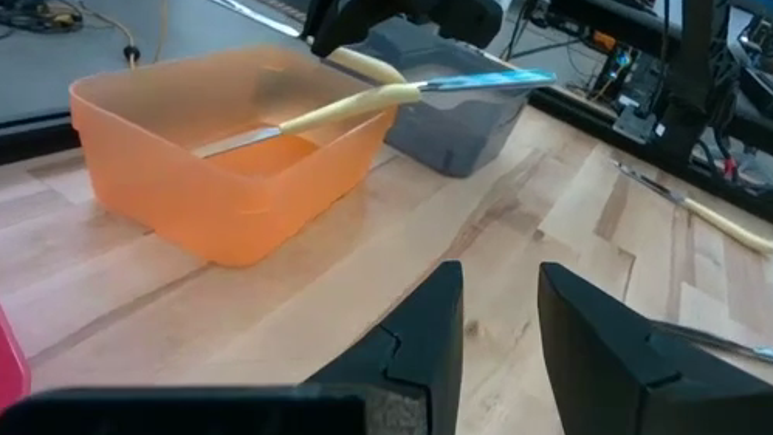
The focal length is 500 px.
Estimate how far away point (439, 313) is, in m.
0.079
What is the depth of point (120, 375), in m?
0.214
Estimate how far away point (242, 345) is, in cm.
24.6
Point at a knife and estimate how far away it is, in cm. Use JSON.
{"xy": [736, 231], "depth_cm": 57.4}
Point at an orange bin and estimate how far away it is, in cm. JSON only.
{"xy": [226, 203], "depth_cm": 25.4}
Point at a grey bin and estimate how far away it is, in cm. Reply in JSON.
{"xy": [454, 138], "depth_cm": 45.2}
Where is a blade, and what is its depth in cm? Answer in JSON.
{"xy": [629, 172], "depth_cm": 64.2}
